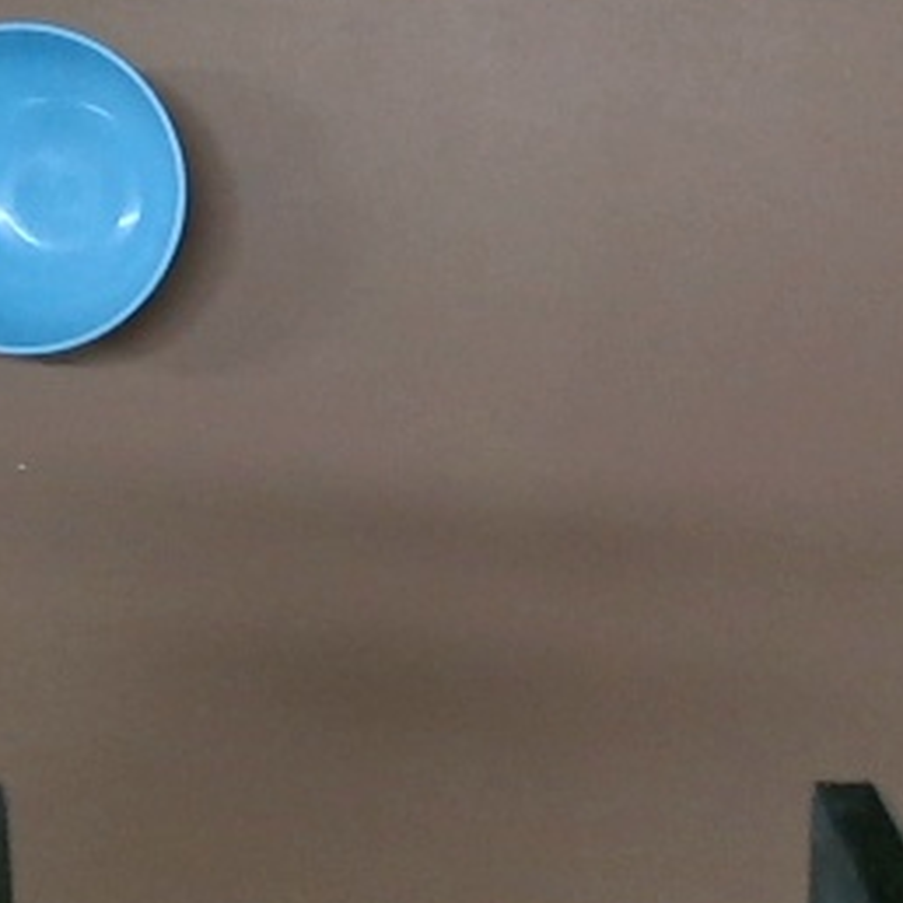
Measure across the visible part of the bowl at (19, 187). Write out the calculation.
Real span ≈ 13.7 cm
Edge pixels: (21, 22), (21, 355)
Span in the image = 355 - 22 = 333 px
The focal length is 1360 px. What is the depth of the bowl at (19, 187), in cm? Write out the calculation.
Distance = focal length × real span / span in the image = 1360 × 13.7 / 333 = 56.0 cm
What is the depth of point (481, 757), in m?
0.612
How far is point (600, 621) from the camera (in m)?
0.609
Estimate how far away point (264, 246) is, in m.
0.601
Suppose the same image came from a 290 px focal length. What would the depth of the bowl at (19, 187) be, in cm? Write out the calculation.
Distance = focal length × real span / span in the image = 290 × 13.7 / 333 = 11.9 cm
